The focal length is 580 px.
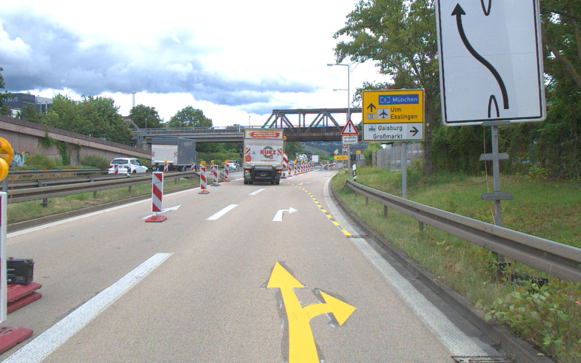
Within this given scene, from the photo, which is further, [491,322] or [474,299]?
[474,299]

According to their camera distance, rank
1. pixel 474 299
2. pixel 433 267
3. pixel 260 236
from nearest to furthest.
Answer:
pixel 474 299
pixel 433 267
pixel 260 236

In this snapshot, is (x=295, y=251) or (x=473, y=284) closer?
(x=473, y=284)

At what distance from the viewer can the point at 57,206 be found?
1706 centimetres

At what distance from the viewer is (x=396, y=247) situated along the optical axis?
34.2 ft

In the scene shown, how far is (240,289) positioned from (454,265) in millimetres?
2815

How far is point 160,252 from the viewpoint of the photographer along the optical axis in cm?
1024

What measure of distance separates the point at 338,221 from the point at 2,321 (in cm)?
1163

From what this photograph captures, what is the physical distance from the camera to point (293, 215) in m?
17.5

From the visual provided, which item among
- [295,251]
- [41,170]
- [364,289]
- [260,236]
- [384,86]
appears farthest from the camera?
[41,170]

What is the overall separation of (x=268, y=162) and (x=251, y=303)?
29789mm

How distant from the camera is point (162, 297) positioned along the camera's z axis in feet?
22.4

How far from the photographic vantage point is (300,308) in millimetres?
6391

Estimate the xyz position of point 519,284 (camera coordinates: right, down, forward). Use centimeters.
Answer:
(254, 109, 640)

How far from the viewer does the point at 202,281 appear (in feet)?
25.6

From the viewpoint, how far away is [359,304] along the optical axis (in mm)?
6565

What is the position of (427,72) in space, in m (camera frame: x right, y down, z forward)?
(7.19, -5.47, 30.28)

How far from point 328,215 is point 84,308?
1184 cm

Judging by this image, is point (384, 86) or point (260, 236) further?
point (384, 86)

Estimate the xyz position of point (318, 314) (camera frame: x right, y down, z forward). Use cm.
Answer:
(30, 133, 609)

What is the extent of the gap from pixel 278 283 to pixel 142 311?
2052 millimetres

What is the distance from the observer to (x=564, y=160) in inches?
910

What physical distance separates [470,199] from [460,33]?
38.4ft
